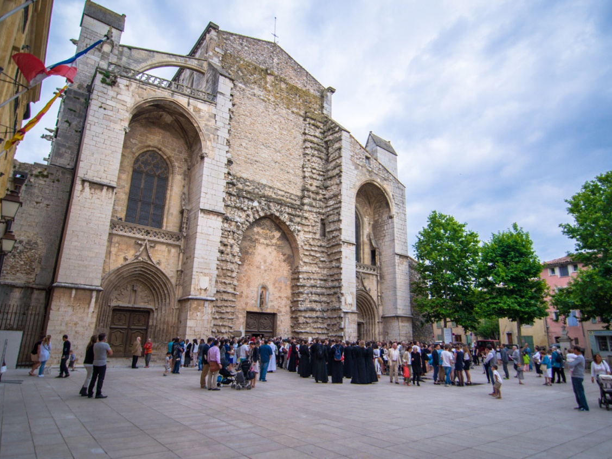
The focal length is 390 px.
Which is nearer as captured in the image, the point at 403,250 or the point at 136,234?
the point at 136,234

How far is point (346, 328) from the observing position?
1828 cm

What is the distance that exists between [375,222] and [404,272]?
11.8 ft

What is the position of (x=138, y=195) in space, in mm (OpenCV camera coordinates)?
(-6849, -1377, 15856)

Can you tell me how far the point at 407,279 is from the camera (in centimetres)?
2255

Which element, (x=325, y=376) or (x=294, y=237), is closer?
(x=325, y=376)

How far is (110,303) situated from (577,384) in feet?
46.4

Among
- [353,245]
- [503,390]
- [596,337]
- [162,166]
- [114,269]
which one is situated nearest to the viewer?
[503,390]

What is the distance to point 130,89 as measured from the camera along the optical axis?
14.8 m

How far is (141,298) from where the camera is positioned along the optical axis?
15000 millimetres

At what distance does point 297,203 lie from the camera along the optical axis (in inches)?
793

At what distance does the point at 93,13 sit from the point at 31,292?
454 inches

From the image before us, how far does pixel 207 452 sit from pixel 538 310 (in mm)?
22559

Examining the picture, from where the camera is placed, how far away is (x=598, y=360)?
27.7 feet

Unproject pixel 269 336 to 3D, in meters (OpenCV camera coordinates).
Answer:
(-1.71, 4.95, 18.04)

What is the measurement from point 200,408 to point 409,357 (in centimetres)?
820

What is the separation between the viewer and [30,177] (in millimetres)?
13583

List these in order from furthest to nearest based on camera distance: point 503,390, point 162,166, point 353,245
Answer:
point 353,245, point 162,166, point 503,390

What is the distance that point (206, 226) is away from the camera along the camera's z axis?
15.4 meters

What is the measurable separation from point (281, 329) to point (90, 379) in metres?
11.0

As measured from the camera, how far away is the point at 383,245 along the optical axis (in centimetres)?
2329

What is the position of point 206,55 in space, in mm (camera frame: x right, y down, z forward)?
(-4846, -8451, 18849)

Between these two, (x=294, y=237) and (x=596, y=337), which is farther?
(x=596, y=337)
